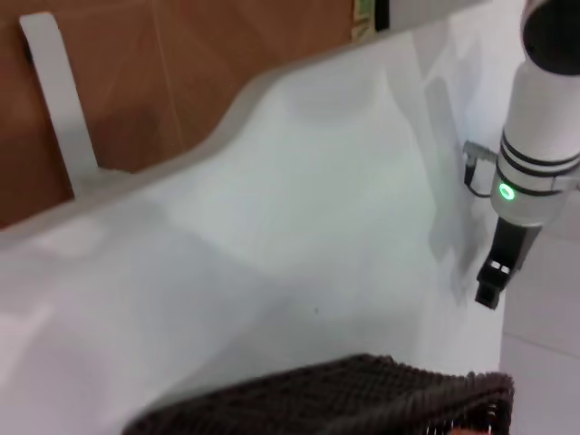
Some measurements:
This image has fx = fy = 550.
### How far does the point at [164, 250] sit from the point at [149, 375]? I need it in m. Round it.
approx 0.06 m

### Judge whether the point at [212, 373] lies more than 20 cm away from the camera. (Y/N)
Y

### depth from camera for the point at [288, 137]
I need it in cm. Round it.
Estimated at 29 cm.

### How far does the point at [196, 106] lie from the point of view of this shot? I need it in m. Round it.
Close to 0.95 m.

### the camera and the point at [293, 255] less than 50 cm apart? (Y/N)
Y

